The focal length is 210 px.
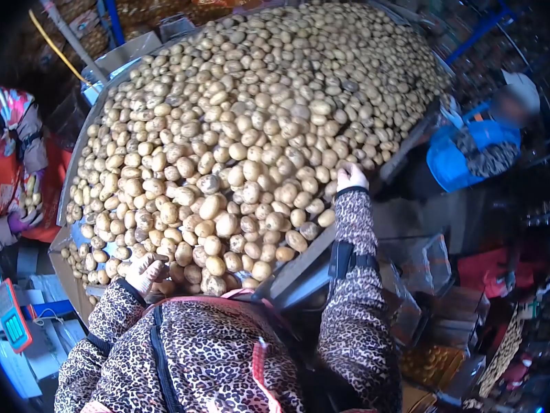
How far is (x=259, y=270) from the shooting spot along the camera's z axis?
514mm

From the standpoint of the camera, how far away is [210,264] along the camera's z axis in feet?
1.531

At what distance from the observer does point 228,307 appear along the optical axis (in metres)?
0.391

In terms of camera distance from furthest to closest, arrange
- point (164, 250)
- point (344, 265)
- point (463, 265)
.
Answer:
point (463, 265)
point (164, 250)
point (344, 265)

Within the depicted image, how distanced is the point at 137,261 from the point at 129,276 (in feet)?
0.117

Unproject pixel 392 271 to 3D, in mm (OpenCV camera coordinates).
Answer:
(369, 205, 575)

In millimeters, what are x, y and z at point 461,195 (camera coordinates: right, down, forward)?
(1939, -127, 1568)

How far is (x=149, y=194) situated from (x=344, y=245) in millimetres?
488

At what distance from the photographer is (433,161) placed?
0.868 metres

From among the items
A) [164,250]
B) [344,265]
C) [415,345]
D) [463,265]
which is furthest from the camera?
[463,265]

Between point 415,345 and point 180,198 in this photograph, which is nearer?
point 180,198

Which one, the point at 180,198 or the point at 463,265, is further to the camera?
the point at 463,265

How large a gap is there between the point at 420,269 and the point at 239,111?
3.304 feet

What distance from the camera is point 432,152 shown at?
868 millimetres

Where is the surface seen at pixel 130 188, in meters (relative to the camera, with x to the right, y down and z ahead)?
(-0.382, -0.049, 0.465)

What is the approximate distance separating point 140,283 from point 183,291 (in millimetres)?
163

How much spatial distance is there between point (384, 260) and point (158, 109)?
0.822 meters

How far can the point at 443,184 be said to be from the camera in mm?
853

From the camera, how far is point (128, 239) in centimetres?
46.6

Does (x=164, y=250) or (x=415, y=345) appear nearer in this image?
(x=164, y=250)

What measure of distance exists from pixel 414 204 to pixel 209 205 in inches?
66.75

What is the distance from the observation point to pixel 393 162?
0.618 m

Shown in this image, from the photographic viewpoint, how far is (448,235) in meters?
1.626
